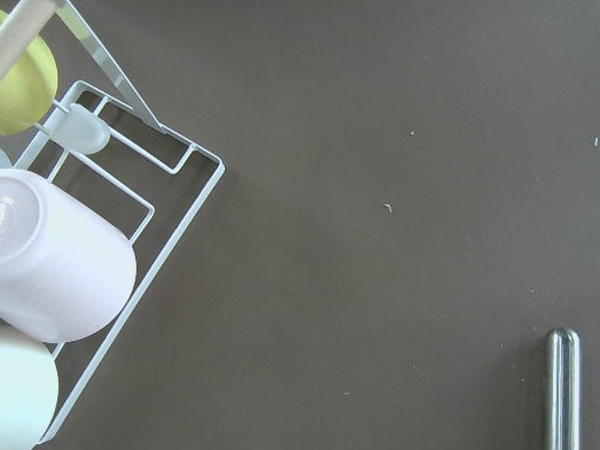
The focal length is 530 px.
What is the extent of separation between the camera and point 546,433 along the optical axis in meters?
0.37

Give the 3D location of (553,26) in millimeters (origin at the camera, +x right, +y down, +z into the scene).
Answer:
(213, -166, 436)

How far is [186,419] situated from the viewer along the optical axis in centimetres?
37.4

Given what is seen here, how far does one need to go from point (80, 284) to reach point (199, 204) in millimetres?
144

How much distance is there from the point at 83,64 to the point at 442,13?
296 millimetres

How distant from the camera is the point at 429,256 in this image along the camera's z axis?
15.59 inches

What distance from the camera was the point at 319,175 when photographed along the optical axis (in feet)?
1.34

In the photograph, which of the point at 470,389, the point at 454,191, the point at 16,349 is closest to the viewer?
the point at 16,349

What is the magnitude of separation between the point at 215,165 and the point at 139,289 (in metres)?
0.11

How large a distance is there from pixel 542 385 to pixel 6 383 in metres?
0.34

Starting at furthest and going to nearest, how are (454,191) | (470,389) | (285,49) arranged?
(285,49) → (454,191) → (470,389)

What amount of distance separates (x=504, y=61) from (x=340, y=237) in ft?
0.66

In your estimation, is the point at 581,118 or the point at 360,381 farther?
the point at 581,118

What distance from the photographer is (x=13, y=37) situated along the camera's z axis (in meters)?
0.24

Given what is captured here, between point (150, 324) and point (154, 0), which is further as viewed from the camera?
point (154, 0)

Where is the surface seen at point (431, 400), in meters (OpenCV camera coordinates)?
(0.093, 0.123, 0.374)

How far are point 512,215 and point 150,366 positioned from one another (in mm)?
288

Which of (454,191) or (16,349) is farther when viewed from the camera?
(454,191)

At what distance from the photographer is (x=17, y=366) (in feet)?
0.90

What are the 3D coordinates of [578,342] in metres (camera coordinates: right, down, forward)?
(0.203, 0.086, 0.381)

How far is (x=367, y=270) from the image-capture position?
39.4cm

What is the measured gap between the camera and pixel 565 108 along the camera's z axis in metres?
0.42

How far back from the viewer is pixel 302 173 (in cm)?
41.0
